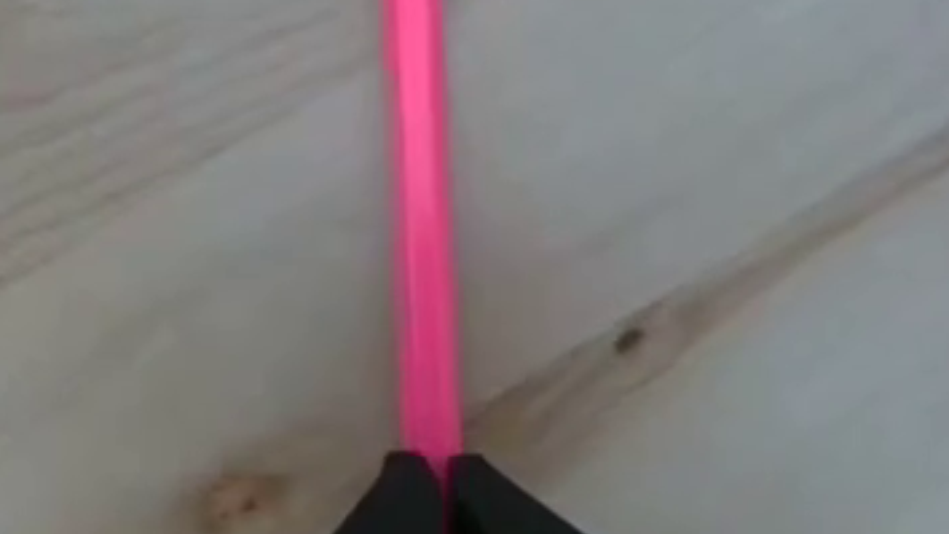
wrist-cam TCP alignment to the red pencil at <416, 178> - left by 0.1 inches / up by 1.5 inches
